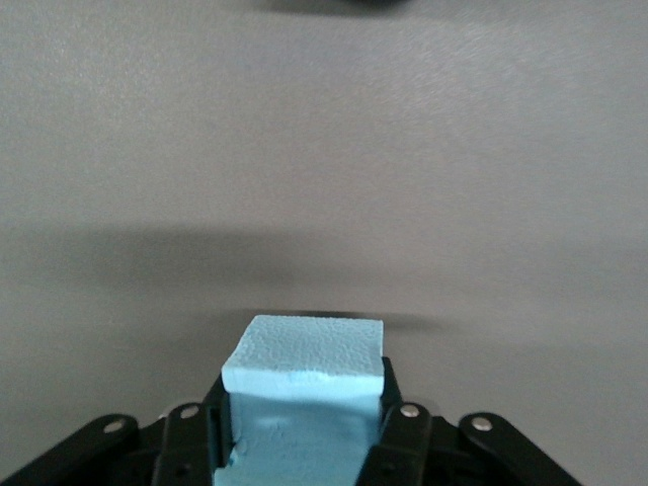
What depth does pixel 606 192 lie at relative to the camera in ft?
0.655

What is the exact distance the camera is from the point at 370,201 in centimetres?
19.9

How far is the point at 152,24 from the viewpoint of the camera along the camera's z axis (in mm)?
182

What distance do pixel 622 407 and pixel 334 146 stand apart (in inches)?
8.70

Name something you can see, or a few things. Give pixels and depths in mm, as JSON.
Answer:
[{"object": "blue block", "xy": [304, 350], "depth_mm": 140}]

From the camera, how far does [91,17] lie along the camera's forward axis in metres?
0.181

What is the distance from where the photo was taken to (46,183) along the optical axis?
0.195m

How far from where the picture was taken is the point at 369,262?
0.205 meters

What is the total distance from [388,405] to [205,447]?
0.056 metres

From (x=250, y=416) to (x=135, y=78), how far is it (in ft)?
0.533

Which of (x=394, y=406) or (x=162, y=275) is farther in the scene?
(x=162, y=275)

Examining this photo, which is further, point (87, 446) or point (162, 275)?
point (162, 275)

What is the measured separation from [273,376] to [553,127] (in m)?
0.177

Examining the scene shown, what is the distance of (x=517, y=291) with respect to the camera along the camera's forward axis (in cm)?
20.9

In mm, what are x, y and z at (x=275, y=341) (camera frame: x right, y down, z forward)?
(-19, 36, 146)

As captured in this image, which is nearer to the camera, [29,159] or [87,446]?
[87,446]

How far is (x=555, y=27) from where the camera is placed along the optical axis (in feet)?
0.604

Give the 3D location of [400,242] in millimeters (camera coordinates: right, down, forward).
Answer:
(38, -1, 204)
